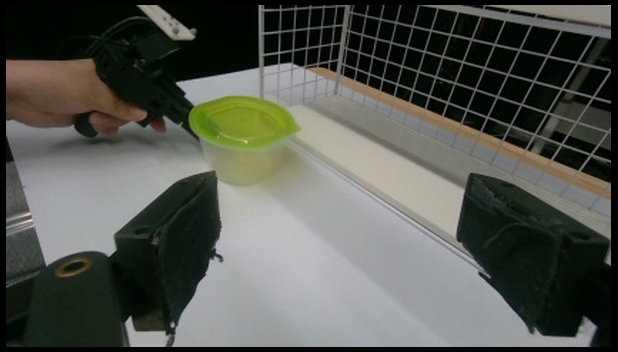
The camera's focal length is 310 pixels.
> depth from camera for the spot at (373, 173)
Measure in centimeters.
34.7 centimeters
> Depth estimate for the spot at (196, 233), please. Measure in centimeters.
7.8 centimeters
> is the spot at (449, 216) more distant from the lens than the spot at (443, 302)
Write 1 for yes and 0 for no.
1
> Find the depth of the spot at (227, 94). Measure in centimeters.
53.0 centimeters
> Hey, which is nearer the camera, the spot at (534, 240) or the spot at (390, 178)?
the spot at (534, 240)
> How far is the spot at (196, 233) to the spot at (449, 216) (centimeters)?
27.6 centimeters
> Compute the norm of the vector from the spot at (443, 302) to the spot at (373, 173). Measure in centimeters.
15.1 centimeters
